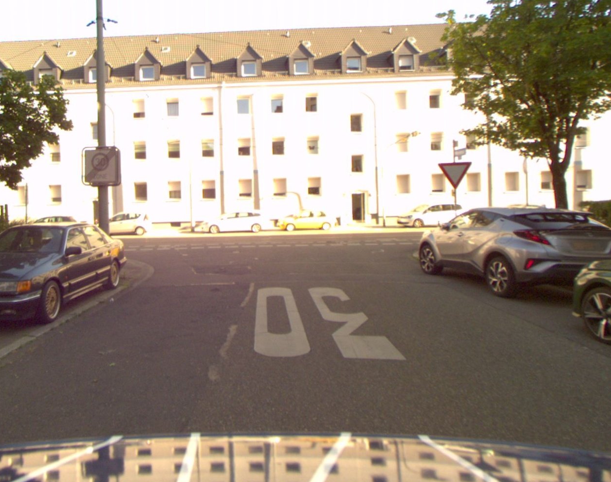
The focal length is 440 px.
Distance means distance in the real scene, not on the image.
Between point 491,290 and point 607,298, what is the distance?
8.69ft

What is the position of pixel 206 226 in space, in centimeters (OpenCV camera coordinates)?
(-669, -93, 2871)

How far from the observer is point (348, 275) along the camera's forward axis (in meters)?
11.2

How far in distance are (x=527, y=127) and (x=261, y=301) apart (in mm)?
13436

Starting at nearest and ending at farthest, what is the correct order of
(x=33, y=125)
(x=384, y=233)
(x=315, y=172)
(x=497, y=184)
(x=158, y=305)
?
(x=158, y=305) → (x=33, y=125) → (x=384, y=233) → (x=315, y=172) → (x=497, y=184)

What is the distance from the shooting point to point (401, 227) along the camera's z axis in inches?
1282

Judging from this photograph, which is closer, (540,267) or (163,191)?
(540,267)

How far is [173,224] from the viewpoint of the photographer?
1257 inches

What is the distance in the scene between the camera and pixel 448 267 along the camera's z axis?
10.0 meters

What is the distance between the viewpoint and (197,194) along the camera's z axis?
31.7 meters

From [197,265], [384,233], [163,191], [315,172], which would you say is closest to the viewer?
[197,265]

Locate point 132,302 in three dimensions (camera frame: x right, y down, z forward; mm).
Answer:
(-3288, 1187, 7956)

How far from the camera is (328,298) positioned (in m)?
8.43

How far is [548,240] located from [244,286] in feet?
17.3

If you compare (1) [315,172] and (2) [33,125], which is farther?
(1) [315,172]

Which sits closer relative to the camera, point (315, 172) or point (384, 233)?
point (384, 233)

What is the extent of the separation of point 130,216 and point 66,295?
2416 cm

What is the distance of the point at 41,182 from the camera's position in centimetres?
2921

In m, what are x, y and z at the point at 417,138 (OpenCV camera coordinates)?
(7.60, -7.54, 34.89)

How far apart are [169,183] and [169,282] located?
2329 cm

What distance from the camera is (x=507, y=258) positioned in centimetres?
828

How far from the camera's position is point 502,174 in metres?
36.3

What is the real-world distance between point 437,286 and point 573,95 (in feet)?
33.4
